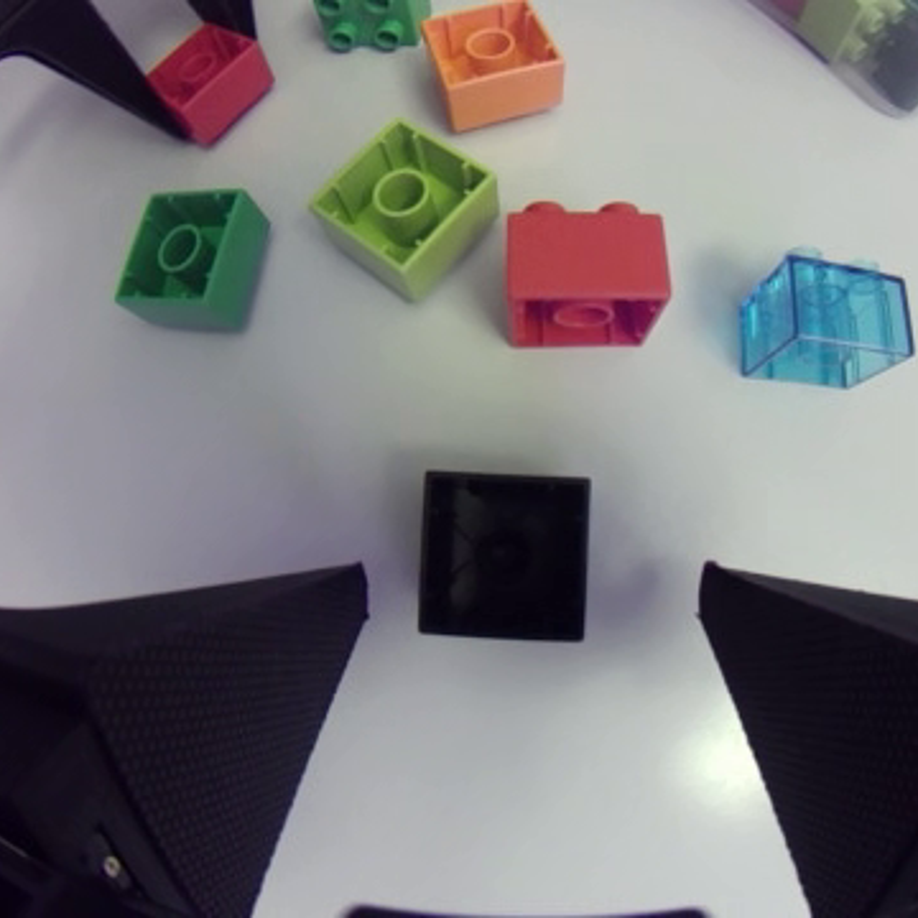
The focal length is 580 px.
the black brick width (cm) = 3.1
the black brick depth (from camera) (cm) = 11.0
